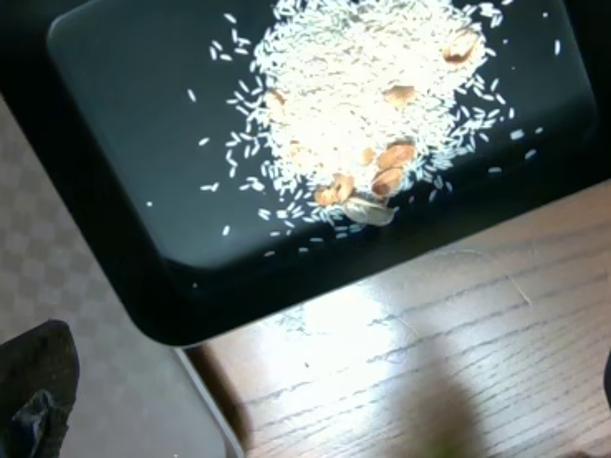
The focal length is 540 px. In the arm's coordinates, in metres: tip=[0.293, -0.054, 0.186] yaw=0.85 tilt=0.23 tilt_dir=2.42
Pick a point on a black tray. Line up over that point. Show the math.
Black tray: pixel (98, 33)
Spot straight below the gripper: (336, 168)
Offset right in the picture ≈ -0.122 m
Offset up in the picture ≈ 0.069 m
Picture right, in the arm's axes = (cos(yaw), sin(yaw)) = (cos(0.85), sin(0.85)) = (0.660, 0.751)
Picture up, in the arm's axes = (-sin(yaw), cos(yaw)) = (-0.751, 0.660)
Move = offset right · picture right + offset up · picture up = -0.122 · (0.660, 0.751) + 0.069 · (-0.751, 0.660) = (-0.132, -0.046) m
Goal = tip + move = (0.293, -0.054) + (-0.132, -0.046) = (0.161, -0.100) m
Length of the move = √((-0.132)² + (-0.046)²) = 0.140 m
Lined up already (within 0.02 m)? 0.140 ≥ 0.02, so no
